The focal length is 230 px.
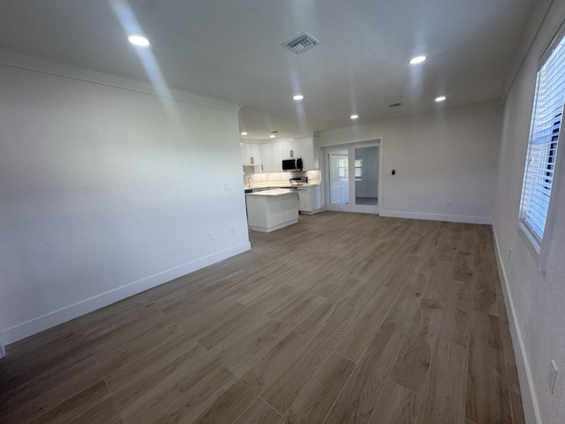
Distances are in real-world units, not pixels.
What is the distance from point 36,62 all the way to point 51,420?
2.84m

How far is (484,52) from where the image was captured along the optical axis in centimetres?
242

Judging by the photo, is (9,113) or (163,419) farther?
(9,113)

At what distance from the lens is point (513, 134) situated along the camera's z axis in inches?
109

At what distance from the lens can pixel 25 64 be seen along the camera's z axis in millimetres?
2031

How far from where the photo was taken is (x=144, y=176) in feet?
9.28

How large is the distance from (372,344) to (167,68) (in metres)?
3.30

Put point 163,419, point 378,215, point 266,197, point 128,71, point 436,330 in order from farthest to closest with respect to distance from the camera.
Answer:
1. point 378,215
2. point 266,197
3. point 128,71
4. point 436,330
5. point 163,419

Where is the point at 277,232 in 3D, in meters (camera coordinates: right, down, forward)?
(-0.11, 0.47, 5.21)

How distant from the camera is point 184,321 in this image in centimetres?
221

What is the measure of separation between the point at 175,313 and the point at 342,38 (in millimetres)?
3109

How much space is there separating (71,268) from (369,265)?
351cm

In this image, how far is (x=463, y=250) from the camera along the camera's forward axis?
3564mm

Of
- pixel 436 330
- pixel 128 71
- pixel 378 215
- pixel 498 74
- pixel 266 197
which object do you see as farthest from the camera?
pixel 378 215

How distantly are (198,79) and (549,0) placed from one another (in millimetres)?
3071

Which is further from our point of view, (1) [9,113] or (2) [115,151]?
(2) [115,151]

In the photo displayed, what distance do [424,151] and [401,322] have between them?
15.5 ft

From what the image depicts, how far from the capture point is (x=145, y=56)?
219 centimetres

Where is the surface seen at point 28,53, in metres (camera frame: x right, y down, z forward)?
(-2.25, -1.40, 2.02)

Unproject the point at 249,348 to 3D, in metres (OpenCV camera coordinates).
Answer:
(-0.27, 1.09, 1.82)

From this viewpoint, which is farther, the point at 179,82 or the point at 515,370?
the point at 179,82

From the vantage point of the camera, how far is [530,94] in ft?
6.57

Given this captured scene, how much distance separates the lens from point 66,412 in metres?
1.42
